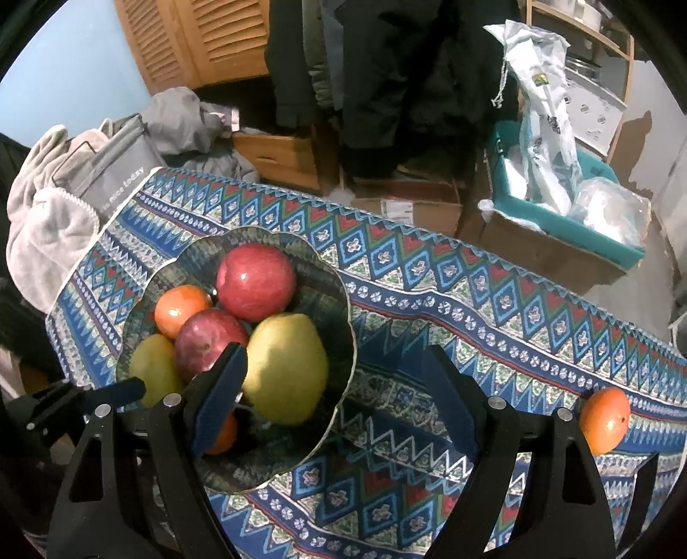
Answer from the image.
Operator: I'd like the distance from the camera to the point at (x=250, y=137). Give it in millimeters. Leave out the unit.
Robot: 742
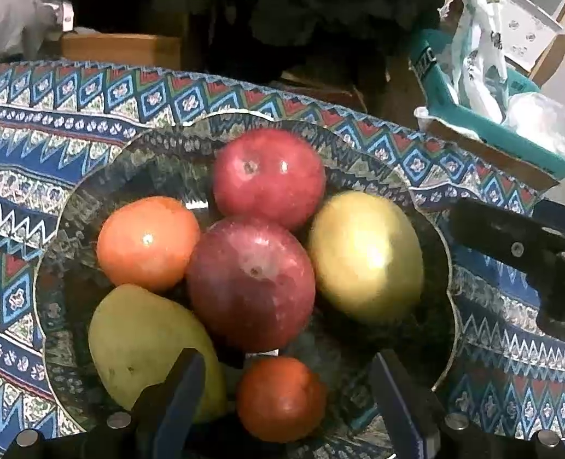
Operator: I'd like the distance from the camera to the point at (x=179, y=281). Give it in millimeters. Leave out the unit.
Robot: 177
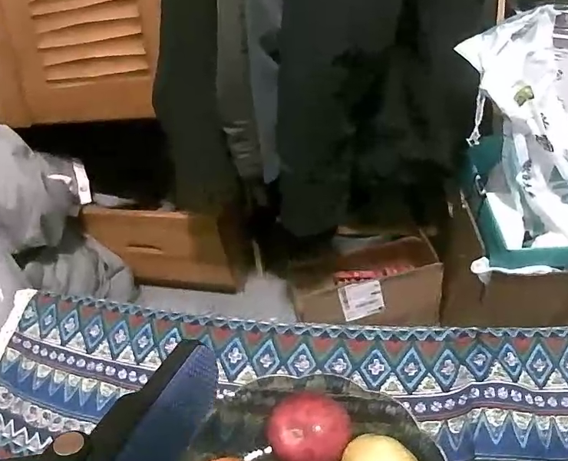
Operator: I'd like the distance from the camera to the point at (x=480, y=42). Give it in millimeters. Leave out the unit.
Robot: 507
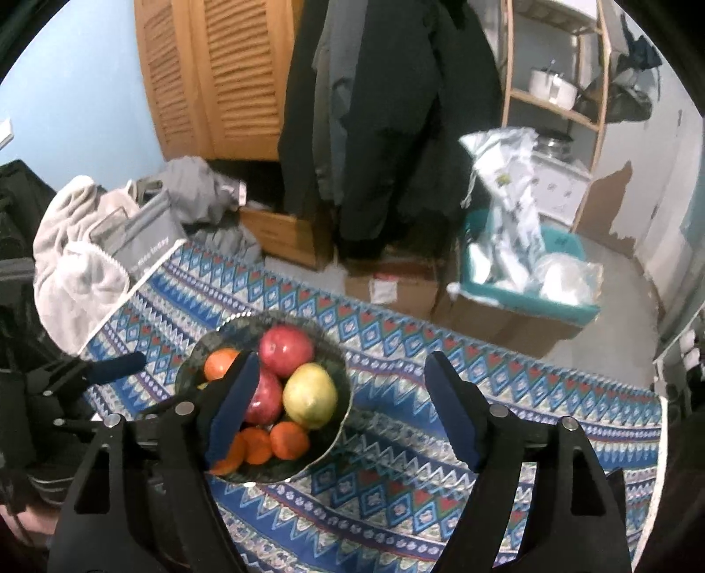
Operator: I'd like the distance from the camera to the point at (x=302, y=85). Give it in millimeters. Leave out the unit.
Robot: 479
